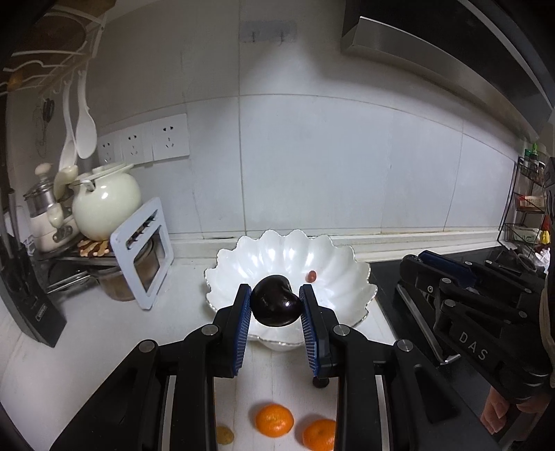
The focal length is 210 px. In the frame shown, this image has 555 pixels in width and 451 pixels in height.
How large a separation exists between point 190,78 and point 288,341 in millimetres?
506

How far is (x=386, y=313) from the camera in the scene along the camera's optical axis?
1.094 ft

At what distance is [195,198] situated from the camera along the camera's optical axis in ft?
1.455

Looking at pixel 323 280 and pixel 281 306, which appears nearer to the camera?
pixel 281 306

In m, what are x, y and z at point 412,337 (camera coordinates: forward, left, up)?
(0.278, -0.236, -0.175)

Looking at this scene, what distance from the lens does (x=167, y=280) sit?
425 mm

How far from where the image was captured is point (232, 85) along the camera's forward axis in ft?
1.090

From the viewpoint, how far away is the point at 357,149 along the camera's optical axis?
15.89 inches

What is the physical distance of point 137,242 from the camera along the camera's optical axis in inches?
12.61

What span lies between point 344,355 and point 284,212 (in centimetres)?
42.0

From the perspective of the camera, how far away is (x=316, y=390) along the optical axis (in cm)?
22.7

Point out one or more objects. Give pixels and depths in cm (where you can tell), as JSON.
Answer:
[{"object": "spice rack", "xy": [527, 208]}, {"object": "range hood", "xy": [434, 52]}, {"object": "white scalloped bowl", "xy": [243, 264], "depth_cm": 41.6}, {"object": "small yellowish fruit", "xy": [224, 434]}, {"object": "glossy dark purple fruit", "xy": [276, 307], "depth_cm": 10.4}, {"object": "small red fruit", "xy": [311, 276], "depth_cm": 40.9}]

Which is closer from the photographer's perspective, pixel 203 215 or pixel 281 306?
pixel 281 306

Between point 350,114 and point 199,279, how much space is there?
0.471 metres

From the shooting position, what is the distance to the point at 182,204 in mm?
449

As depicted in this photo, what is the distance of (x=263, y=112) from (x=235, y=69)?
0.109 metres

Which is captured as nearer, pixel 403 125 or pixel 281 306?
pixel 281 306

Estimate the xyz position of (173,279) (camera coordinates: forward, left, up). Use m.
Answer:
(0.429, 0.224, -0.097)
